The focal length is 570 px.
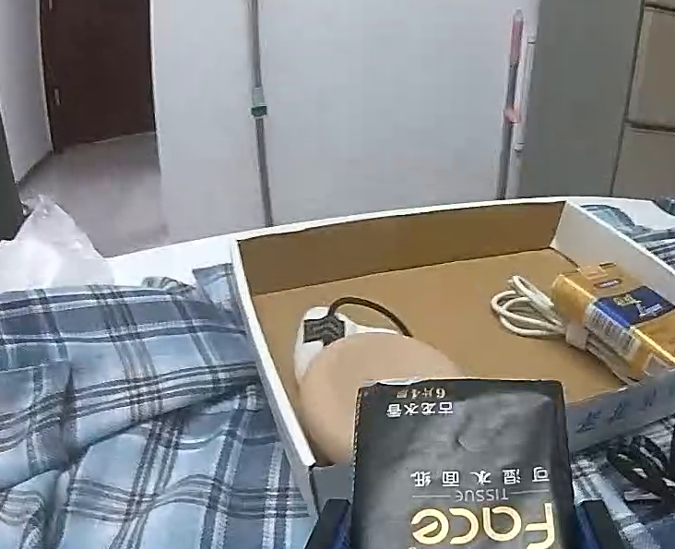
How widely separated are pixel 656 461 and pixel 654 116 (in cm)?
97.0

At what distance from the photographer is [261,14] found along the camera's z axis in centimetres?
121.9

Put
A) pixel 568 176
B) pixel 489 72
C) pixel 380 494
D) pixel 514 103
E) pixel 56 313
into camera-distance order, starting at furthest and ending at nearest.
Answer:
1. pixel 489 72
2. pixel 568 176
3. pixel 514 103
4. pixel 56 313
5. pixel 380 494

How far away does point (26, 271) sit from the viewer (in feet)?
1.00

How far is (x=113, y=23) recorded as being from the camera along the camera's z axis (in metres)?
3.34

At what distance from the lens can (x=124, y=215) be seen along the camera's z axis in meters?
2.58

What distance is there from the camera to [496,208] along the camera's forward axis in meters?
0.37

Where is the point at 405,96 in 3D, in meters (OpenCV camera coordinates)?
(0.152, -0.447, 1.367)

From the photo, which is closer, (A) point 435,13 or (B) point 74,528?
(B) point 74,528

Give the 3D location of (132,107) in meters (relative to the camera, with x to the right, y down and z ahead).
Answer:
(-1.449, -1.171, 3.637)

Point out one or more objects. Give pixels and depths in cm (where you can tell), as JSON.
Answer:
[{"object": "cardboard box", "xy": [282, 336]}, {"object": "black tissue pack", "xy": [462, 525], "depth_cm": 9.9}]

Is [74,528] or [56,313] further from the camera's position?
[56,313]

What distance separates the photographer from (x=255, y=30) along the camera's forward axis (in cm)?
122.2

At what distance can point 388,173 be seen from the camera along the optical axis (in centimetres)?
145.1

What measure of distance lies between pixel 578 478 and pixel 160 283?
10.14 inches

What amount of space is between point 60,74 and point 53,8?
1.552ft

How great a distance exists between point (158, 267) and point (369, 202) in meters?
1.10

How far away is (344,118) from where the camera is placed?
1.37 metres
